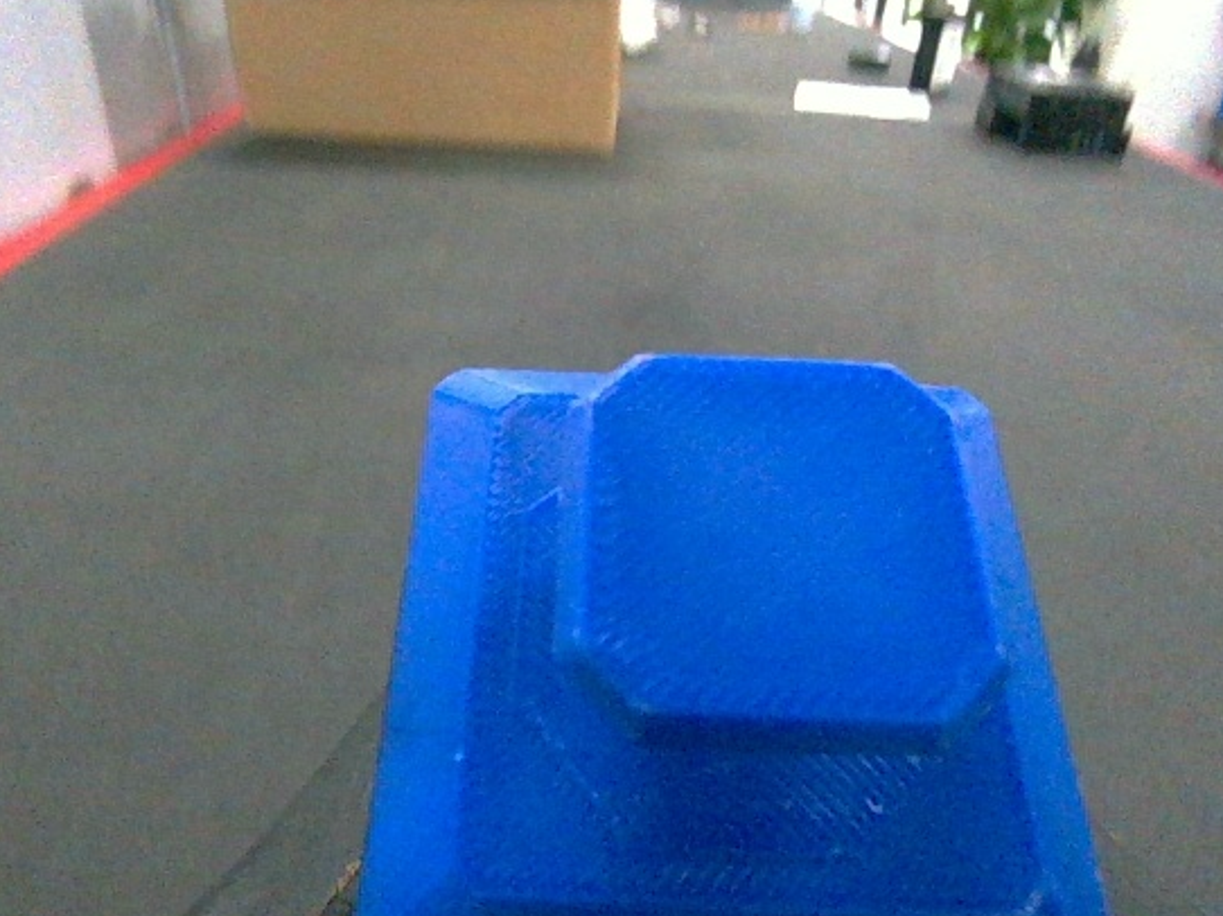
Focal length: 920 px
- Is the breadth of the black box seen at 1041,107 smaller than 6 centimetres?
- No.
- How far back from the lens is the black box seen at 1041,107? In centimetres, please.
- 118.8 centimetres.
